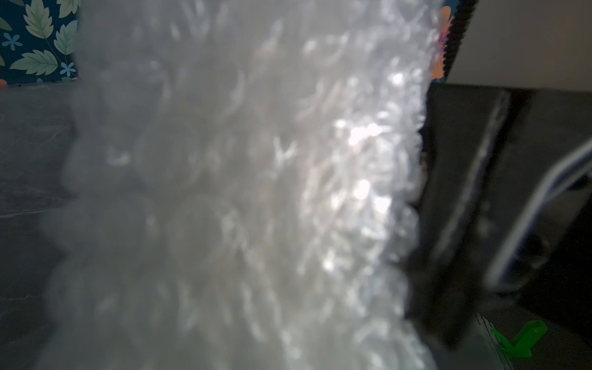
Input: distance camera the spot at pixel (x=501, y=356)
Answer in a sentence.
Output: The depth at the spot at pixel (x=501, y=356) is 724 millimeters.
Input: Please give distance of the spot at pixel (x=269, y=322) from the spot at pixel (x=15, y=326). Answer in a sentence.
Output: Between the spot at pixel (x=269, y=322) and the spot at pixel (x=15, y=326), the distance is 338 millimeters.
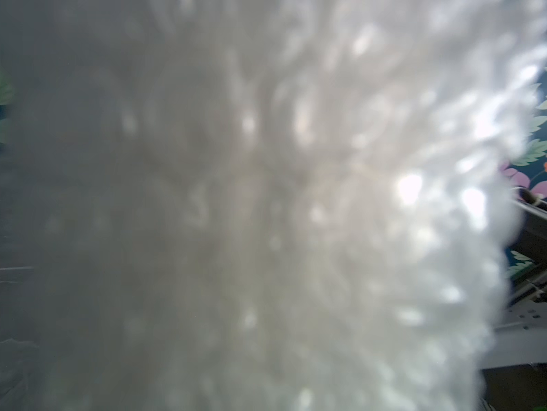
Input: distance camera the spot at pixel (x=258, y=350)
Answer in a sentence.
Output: The depth at the spot at pixel (x=258, y=350) is 69 millimeters.
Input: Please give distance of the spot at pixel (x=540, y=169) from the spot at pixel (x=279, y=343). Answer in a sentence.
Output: Between the spot at pixel (x=540, y=169) and the spot at pixel (x=279, y=343), the distance is 784 millimeters.
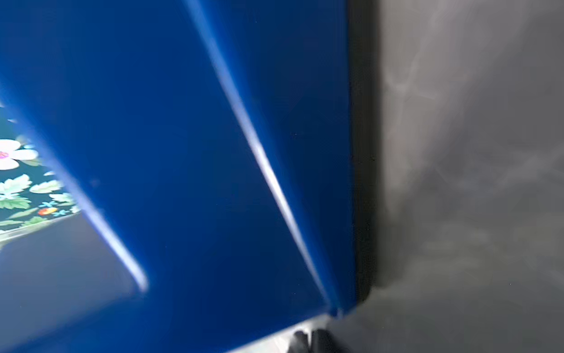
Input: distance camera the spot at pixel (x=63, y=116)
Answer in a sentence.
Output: The depth at the spot at pixel (x=63, y=116) is 46 millimeters.
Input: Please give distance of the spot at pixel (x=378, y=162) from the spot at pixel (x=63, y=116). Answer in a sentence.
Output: Between the spot at pixel (x=378, y=162) and the spot at pixel (x=63, y=116), the distance is 54 millimeters.
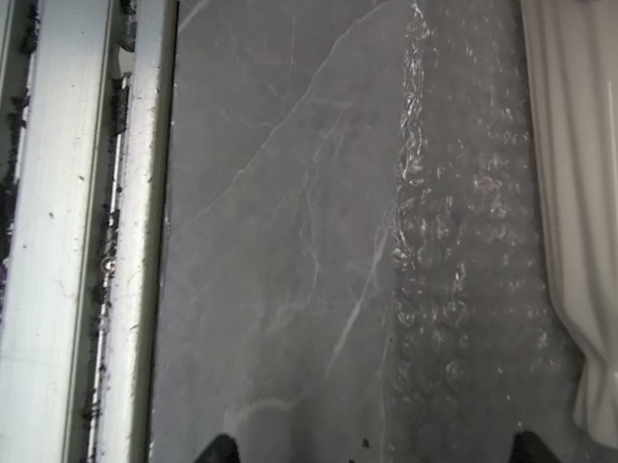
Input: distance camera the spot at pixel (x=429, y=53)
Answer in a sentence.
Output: The depth at the spot at pixel (x=429, y=53) is 169 millimeters.
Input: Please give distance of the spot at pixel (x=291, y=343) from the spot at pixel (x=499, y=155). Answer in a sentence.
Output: Between the spot at pixel (x=291, y=343) and the spot at pixel (x=499, y=155), the distance is 106 millimeters.
